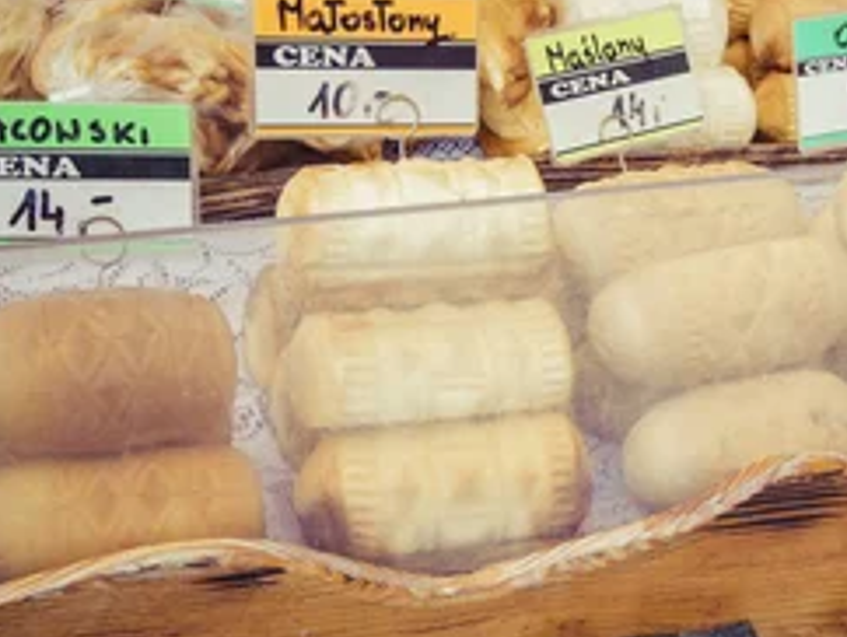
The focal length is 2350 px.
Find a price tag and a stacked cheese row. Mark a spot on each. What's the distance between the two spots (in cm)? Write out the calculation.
Price tag: at (68, 169), depth ≈ 100.3 cm
Stacked cheese row: at (421, 365), depth ≈ 94.7 cm
Gap in the image plane ≈ 17.9 cm
Depth gap = 100.3 - 94.7 = 5.6 cm
Distance = sqrt(gap in the image plane^2 + depth gap^2) = sqrt(17.9^2 + 5.6^2) = 18.8 cm
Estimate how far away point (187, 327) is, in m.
0.917
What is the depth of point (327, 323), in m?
0.943
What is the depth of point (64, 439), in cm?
91.6
